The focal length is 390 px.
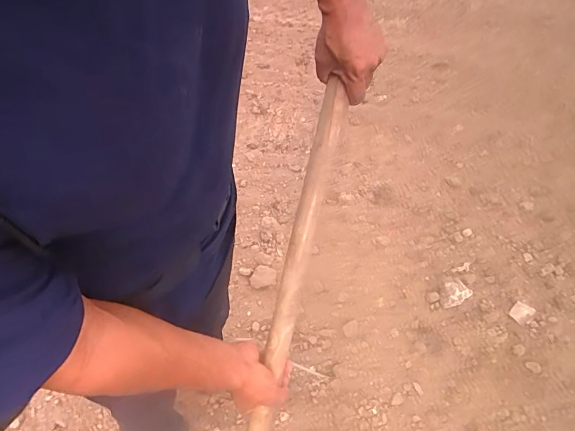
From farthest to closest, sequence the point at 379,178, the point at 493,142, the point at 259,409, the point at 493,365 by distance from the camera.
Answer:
1. the point at 493,142
2. the point at 379,178
3. the point at 493,365
4. the point at 259,409

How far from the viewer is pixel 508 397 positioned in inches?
50.96

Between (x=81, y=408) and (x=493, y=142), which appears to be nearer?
(x=81, y=408)

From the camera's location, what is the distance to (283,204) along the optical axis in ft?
6.18

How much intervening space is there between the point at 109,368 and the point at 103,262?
0.309 ft

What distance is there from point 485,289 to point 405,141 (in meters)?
1.04

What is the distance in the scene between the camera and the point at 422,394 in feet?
3.96

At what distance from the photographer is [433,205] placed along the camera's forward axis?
6.179 feet

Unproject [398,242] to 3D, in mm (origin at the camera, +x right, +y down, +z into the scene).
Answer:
(481, 116, 1675)

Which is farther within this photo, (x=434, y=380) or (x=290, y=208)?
(x=290, y=208)

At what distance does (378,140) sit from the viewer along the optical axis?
89.45 inches

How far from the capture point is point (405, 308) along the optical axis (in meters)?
1.45

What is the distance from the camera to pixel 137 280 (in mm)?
402

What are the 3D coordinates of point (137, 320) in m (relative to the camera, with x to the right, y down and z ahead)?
(-0.154, 0.108, 0.397)

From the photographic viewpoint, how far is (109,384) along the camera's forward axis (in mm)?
344

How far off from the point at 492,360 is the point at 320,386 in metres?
0.61

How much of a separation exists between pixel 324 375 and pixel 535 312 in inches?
33.40

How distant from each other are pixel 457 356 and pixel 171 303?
119.9 cm

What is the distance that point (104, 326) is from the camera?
356mm

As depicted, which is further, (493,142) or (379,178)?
(493,142)

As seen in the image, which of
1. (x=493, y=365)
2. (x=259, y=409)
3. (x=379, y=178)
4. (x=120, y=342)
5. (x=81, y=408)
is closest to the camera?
(x=120, y=342)

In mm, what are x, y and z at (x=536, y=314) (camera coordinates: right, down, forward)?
(935, 374, 1450)

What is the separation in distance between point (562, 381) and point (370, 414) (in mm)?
701
